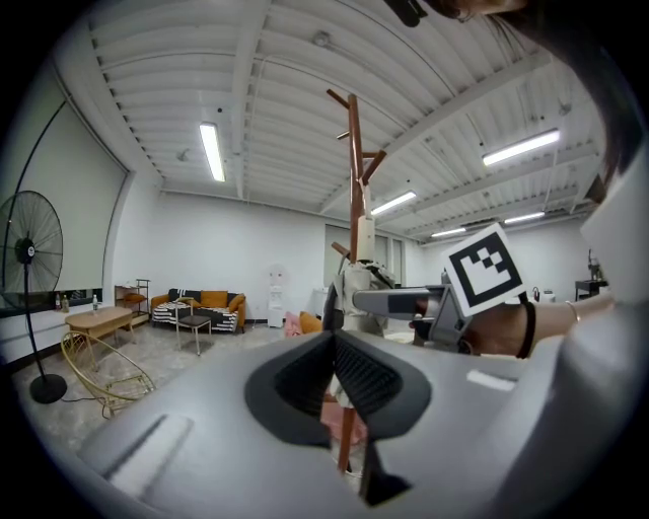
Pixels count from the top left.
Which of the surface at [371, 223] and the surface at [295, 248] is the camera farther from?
The surface at [295, 248] is further.
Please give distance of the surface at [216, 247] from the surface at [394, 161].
They're about 3.63 metres apart.
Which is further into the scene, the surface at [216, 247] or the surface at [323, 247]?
Looks like the surface at [323, 247].
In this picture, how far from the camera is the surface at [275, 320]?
Around 2.83 metres.
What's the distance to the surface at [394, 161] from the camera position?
Looks like 2.03 metres.
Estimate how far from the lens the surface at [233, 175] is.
Roughly 2.39 metres from the viewpoint.
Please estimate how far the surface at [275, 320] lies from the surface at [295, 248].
Estimated: 1.63 metres.
